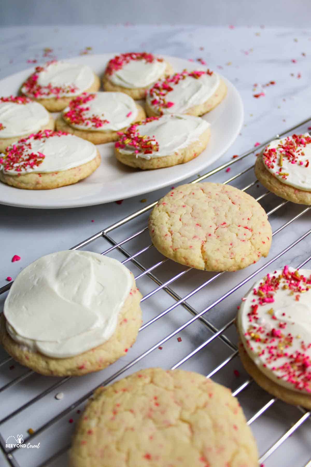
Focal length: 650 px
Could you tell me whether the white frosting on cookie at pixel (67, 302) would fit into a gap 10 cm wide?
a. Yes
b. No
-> a
